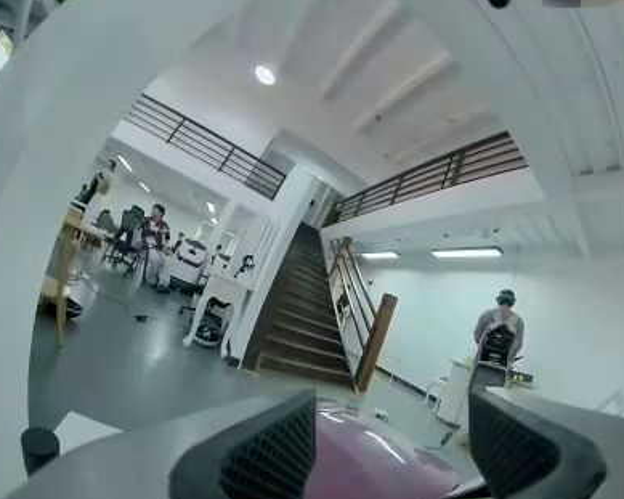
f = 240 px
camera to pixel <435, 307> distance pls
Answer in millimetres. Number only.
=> 3554
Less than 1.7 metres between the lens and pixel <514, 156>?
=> no
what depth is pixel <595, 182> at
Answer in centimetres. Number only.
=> 103.8
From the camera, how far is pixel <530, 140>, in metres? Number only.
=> 1.153
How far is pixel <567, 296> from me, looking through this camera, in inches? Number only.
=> 67.1
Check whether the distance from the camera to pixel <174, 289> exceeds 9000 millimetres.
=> no
